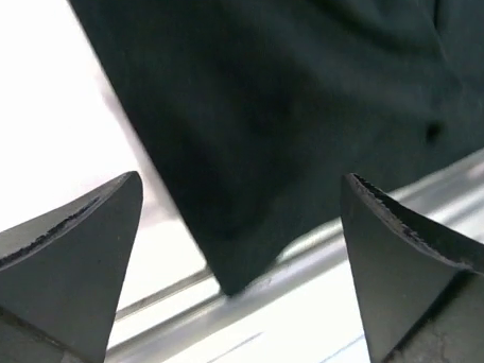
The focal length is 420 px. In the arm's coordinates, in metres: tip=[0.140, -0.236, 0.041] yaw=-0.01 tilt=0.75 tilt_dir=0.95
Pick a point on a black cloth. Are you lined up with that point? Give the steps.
Black cloth: pixel (296, 30)
Where the gripper would land if it went straight down: (214, 157)
Error right in the picture ≈ 0.036 m
Error up in the picture ≈ 0.051 m
Picture right, in the arm's axes = (cos(yaw), sin(yaw)) = (cos(-0.01), sin(-0.01)) = (1.000, -0.010)
Picture up, in the arm's axes = (-sin(yaw), cos(yaw)) = (0.010, 1.000)
Move = error right × picture right + error up × picture up = 0.036 × (1.000, -0.010) + 0.051 × (0.010, 1.000) = (0.037, 0.051) m
New position = tip + move = (0.140, -0.236) + (0.037, 0.051) = (0.177, -0.185) m
Length of the move = √(0.037² + 0.051²) = 0.063 m
Lined up (within 0.02 m)? 0.063 ≥ 0.02, so no
